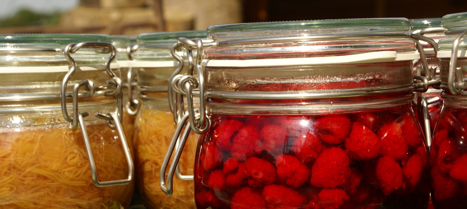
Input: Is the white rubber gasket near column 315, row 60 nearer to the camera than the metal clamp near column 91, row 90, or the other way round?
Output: The white rubber gasket
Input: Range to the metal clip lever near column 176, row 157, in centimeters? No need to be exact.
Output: 29 cm
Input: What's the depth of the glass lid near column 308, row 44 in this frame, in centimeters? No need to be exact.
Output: 27 cm
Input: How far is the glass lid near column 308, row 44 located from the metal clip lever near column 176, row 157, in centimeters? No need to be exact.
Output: 8 cm
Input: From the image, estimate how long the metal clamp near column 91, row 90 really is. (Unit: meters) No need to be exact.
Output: 0.07 m
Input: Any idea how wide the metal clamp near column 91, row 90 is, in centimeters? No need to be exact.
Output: 3 cm
